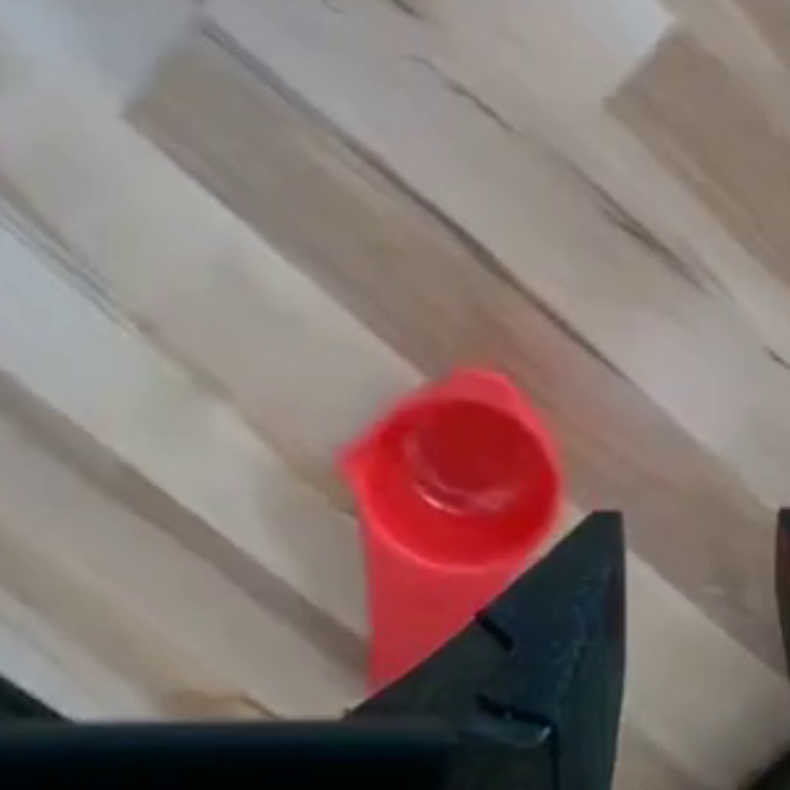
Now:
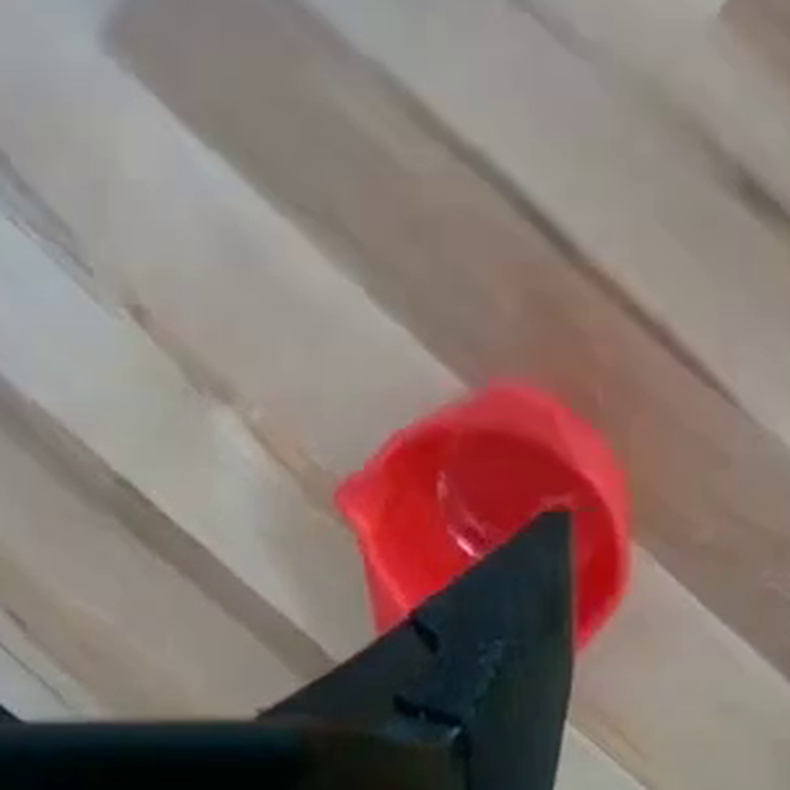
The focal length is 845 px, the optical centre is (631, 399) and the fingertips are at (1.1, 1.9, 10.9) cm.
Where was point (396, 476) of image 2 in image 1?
[384, 444]
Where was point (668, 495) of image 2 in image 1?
[579, 451]
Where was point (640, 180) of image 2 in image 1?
[553, 223]
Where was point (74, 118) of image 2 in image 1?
[96, 173]
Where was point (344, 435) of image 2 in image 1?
[327, 423]
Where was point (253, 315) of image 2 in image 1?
[248, 327]
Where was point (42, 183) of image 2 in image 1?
[66, 224]
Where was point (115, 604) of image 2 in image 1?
[123, 579]
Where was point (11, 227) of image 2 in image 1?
[35, 260]
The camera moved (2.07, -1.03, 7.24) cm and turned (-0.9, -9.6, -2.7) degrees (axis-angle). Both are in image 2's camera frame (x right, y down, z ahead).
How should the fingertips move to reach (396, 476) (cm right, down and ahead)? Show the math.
Match in image 1: (384, 444)
Lens distortion: small
With the camera's turn undone = (384, 444) rotated by (0.9, 9.6, 2.7) degrees = (530, 421)
Parallax in x = 530 - 396 = 134 px
Pixels from centre = 530 - 631 = -101 px
Depth = (focal length * move right - pixels from centre * move ahead) / parallax = (845 * 2.07 - (-101) * 7.24) / 134 = (1749.15 - (-731.24)) / 134 = 2480.39 / 134 = 18.5 cm
Right of the camera = (x - centre x) * depth / focal length = (396 - 631) * 18.5 / 845 = -5.1 cm
Down from the camera = (y - centre y) * depth / focal length = (476 - 399) * 18.5 / 845 = 1.7 cm
From the fingertips = (right, down, depth) - fingertips = (-5.1, 1.7, 18.5) - (1.1, 1.9, 10.9) = (-6.2, -0.2, 7.6) cm
Would closing now pinch that exact spot? no
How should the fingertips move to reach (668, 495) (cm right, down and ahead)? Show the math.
Match in image 1: (579, 451)
Lens distortion: small
With the camera's turn undone = (579, 451) rotated by (0.9, 9.6, 2.7) degrees = (719, 439)
Parallax in y = 439 - 495 = -56 px
Pixels from centre = 439 - 399 = 40 px
Depth = (focal length * move down - pixels from centre * move ahead) / parallax = (845 * (-1.03) - 40 * 7.24) / (-56) = (-870.35 - 289.6) / (-56) = -1159.95 / (-56) = 20.7 cm
Right of the camera = (x - centre x) * depth / focal length = (668 - 631) * 20.7 / 845 = 0.9 cm
Down from the camera = (y - centre y) * depth / focal length = (495 - 399) * 20.7 / 845 = 2.4 cm
From the fingertips = (right, down, depth) - fingertips = (0.9, 2.4, 20.7) - (1.1, 1.9, 10.9) = (-0.2, 0.5, 9.8) cm
Would closing now pinch that exact spot? no
